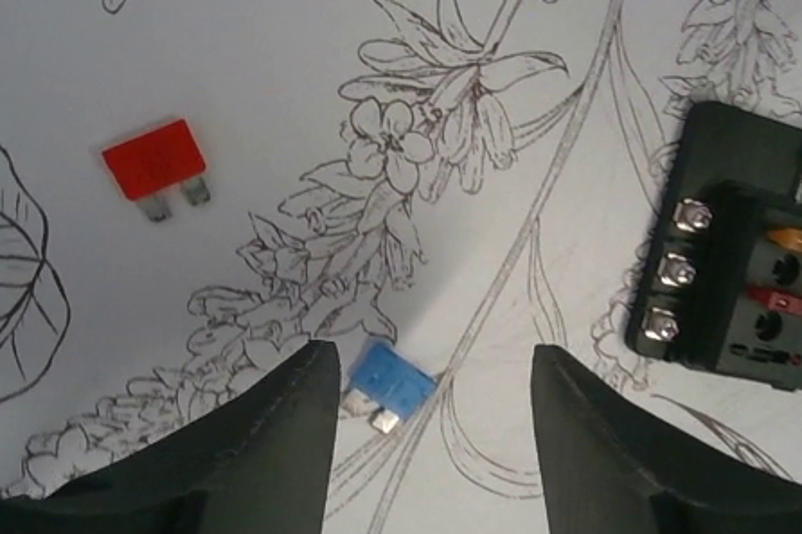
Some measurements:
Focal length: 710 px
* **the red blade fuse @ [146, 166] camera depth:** 15.4 centimetres
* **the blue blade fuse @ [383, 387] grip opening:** 2.0 centimetres
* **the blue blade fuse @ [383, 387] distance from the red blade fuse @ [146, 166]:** 7.7 centimetres
